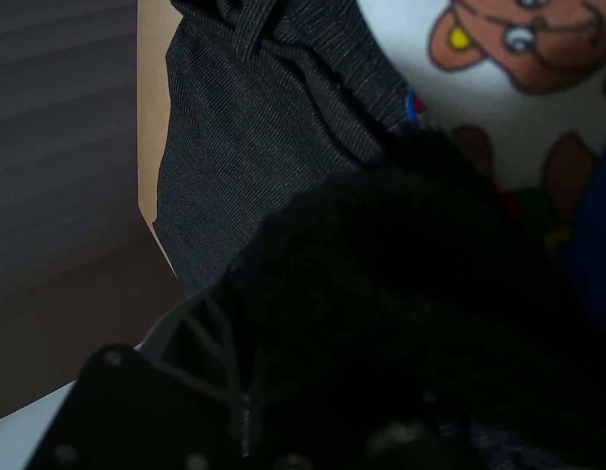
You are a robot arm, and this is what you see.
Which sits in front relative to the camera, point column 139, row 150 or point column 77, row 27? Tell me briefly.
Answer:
Should be point column 139, row 150.
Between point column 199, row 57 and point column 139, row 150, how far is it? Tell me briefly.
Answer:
Looks like 306 millimetres.
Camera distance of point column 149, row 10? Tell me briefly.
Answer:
About 238 millimetres.
